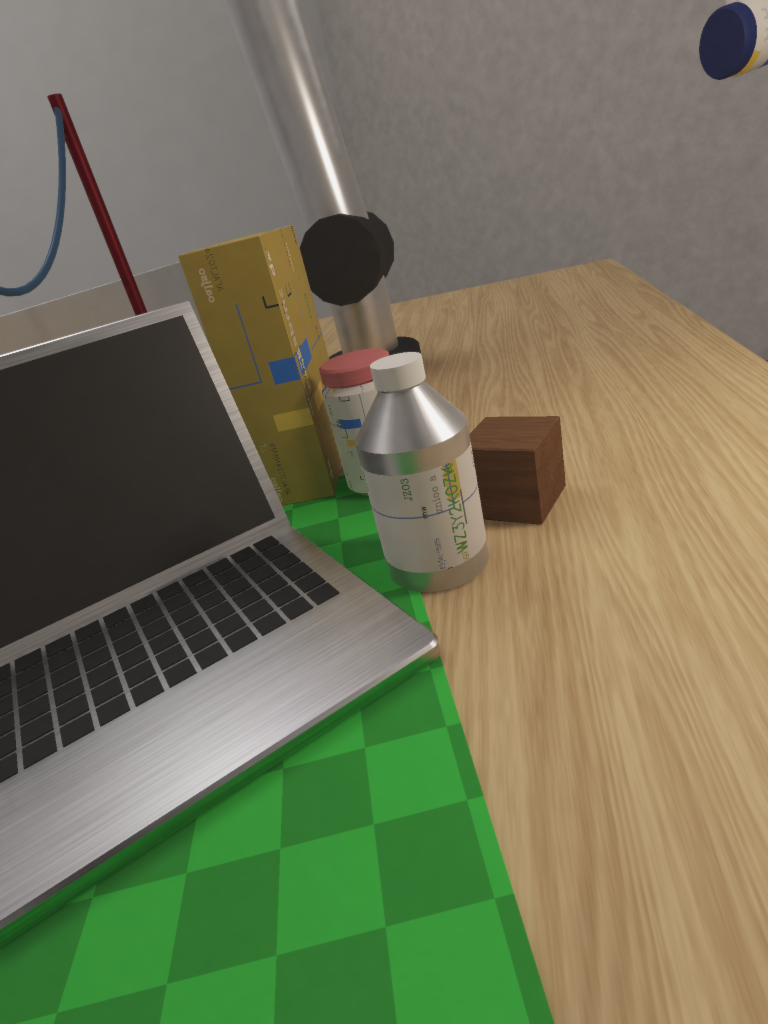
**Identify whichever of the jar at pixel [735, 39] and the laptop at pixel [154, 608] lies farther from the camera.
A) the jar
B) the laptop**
A)

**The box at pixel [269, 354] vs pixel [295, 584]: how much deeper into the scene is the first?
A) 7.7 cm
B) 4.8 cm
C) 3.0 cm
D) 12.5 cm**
A)

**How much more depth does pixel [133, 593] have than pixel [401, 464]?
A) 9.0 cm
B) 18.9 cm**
A)

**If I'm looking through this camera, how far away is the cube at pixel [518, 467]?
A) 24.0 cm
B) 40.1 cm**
B)

